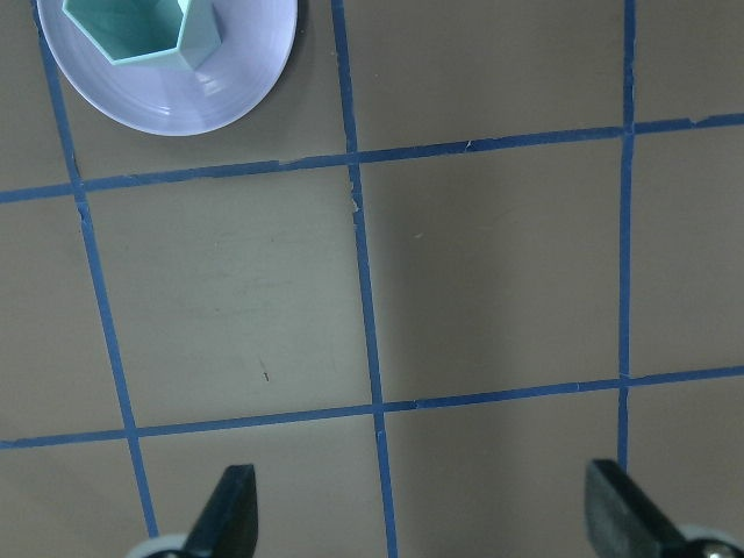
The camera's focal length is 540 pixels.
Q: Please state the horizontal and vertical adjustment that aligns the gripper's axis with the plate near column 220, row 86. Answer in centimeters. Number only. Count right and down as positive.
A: -14.4, -18.6
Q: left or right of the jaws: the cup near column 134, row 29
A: left
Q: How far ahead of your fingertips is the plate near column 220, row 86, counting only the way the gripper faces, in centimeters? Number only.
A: 31.1
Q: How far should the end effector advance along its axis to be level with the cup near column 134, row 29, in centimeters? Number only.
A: 28.0
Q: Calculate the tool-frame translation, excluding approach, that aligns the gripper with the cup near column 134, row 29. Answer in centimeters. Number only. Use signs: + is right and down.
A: -20.0, -22.1
